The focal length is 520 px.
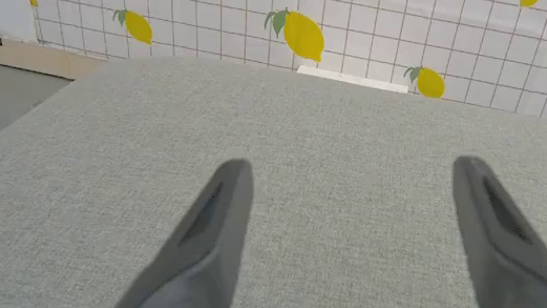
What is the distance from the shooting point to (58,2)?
1113 millimetres

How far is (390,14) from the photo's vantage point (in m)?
0.931

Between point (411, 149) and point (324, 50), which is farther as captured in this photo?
point (324, 50)

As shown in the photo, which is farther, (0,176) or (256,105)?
(256,105)

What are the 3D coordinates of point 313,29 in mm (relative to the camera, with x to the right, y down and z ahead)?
(77, -241, 991)

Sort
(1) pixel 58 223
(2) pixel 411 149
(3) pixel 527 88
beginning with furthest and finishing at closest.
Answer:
(3) pixel 527 88, (2) pixel 411 149, (1) pixel 58 223

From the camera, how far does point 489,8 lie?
0.876m

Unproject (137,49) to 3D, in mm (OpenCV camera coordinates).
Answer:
(-281, -217, 1099)

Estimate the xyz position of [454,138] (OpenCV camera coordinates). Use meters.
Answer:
(0.146, -0.013, 0.407)

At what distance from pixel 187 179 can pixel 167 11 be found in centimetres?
78.7

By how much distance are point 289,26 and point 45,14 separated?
53.1 cm

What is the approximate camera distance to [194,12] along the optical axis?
3.407 feet

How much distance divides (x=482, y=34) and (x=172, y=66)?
0.639 m

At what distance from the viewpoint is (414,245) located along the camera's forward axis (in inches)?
11.72

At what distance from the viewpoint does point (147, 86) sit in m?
0.470

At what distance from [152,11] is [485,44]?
65.6 centimetres

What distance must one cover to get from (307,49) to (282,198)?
72.6cm

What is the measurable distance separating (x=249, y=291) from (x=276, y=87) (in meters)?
0.245

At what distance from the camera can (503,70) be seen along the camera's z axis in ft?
3.037

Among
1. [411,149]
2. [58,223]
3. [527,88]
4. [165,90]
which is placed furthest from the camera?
[527,88]

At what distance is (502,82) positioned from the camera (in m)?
0.940

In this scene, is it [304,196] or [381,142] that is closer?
[304,196]

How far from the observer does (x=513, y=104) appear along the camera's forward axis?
3.080 feet
